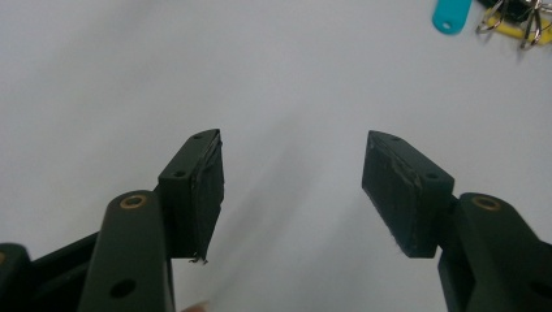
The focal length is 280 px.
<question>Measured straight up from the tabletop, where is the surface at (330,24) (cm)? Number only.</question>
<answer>0.0</answer>
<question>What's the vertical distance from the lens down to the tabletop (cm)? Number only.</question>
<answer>15.6</answer>
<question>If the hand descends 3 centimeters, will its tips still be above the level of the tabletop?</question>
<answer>Yes.</answer>
